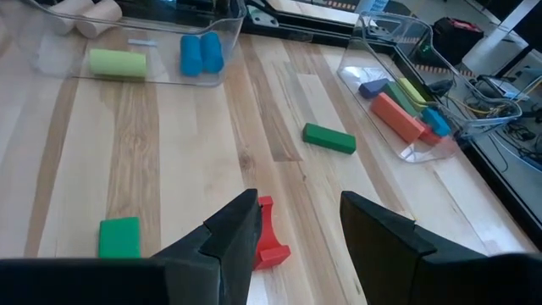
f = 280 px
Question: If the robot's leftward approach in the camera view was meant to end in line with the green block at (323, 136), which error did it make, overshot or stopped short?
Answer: Overshot.

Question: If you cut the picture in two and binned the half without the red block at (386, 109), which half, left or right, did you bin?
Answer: Left.

